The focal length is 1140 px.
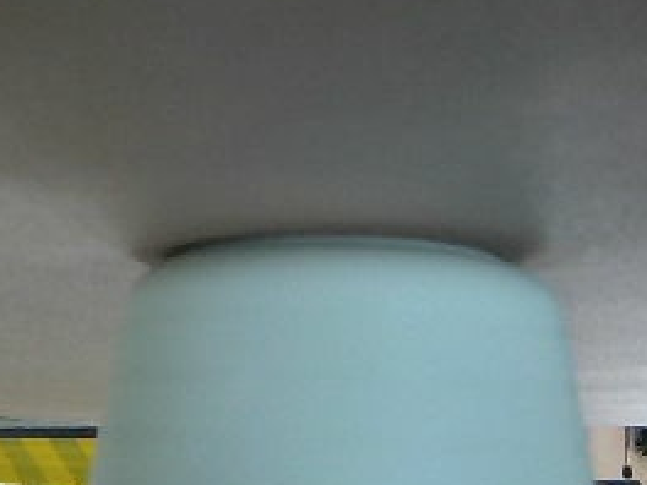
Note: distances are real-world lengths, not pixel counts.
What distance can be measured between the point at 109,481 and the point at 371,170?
5.3cm

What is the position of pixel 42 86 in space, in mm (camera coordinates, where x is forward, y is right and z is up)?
(81, -20, 11)

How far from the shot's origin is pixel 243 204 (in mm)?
120

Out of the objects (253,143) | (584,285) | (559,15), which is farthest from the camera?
(584,285)

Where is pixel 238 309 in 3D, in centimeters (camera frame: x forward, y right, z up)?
(13.0, -1.0, -0.8)

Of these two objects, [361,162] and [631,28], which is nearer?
[631,28]

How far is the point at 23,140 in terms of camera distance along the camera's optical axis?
95mm

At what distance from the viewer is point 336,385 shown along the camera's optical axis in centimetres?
12.4

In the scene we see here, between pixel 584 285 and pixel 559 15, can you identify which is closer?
pixel 559 15

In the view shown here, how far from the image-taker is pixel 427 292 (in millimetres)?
131

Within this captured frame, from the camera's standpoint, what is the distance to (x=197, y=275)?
0.443 feet

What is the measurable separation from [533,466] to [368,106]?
0.06 metres

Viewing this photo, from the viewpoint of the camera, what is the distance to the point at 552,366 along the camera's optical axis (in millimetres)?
138

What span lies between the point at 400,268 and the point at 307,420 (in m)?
0.02

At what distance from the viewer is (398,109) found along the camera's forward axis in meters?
0.09

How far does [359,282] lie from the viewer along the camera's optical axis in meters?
0.13

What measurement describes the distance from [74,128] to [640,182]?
5.4cm

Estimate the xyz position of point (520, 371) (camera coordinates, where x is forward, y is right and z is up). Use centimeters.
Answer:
(13.3, 2.2, -1.4)

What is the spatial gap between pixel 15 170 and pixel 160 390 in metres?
0.04

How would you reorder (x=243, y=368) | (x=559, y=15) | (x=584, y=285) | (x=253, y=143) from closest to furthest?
(x=559, y=15), (x=253, y=143), (x=243, y=368), (x=584, y=285)

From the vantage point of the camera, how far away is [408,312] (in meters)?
0.13
